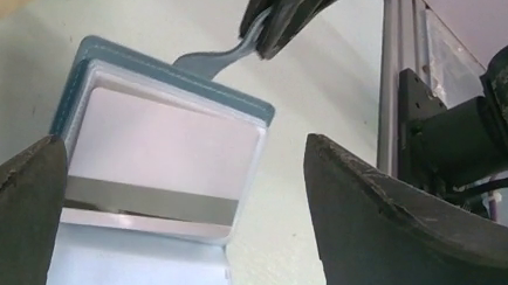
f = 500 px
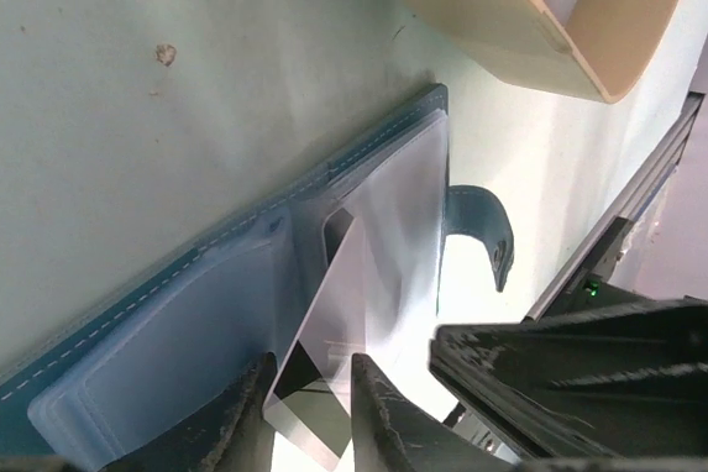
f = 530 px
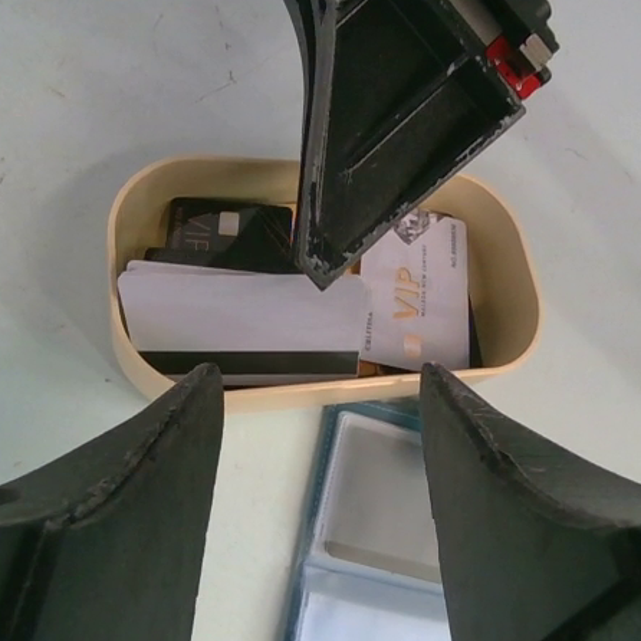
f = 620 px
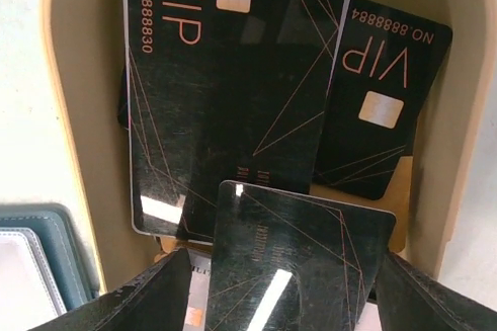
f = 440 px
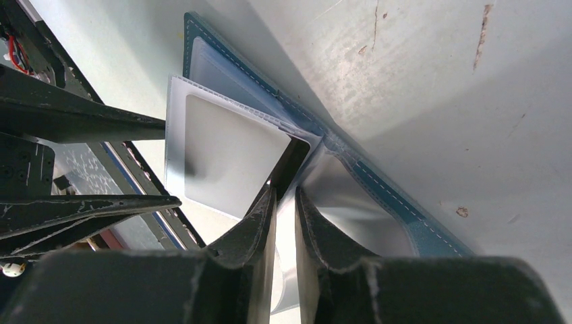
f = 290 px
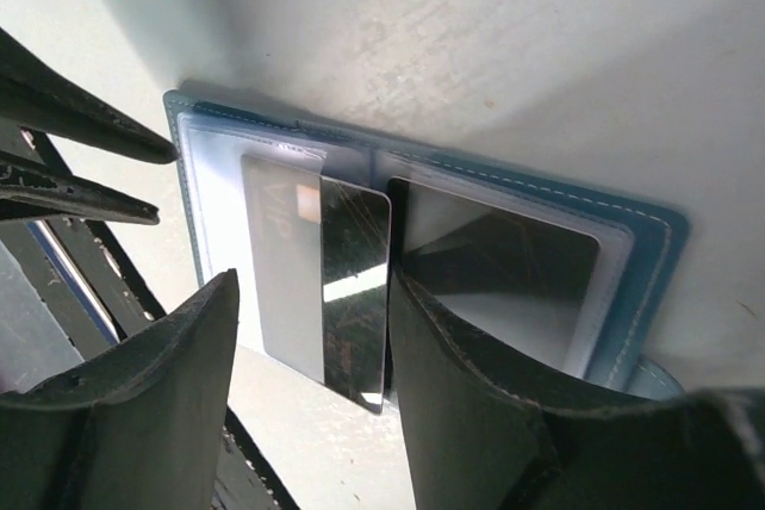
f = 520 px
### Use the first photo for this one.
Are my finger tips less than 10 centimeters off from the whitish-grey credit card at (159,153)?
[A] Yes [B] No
A

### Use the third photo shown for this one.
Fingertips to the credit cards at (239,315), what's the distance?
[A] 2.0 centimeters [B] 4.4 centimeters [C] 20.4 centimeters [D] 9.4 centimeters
D

